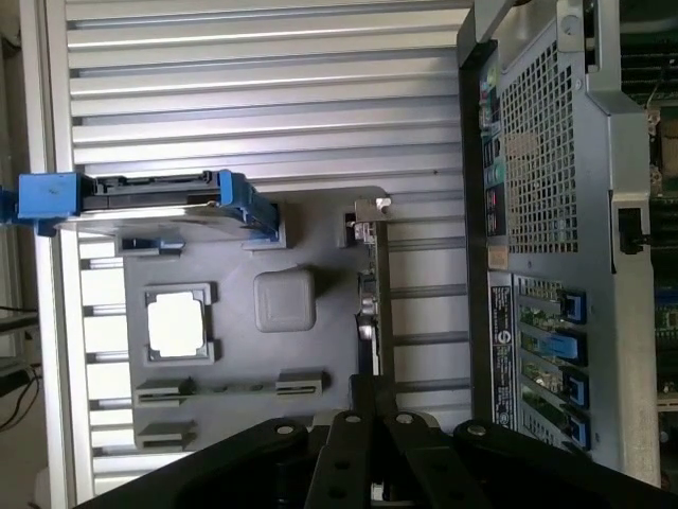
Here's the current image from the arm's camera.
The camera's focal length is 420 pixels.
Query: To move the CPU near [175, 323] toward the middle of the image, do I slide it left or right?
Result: right
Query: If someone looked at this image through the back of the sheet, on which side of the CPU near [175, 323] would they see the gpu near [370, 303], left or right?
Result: left
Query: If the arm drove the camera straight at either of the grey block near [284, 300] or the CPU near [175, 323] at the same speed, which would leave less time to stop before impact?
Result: the grey block
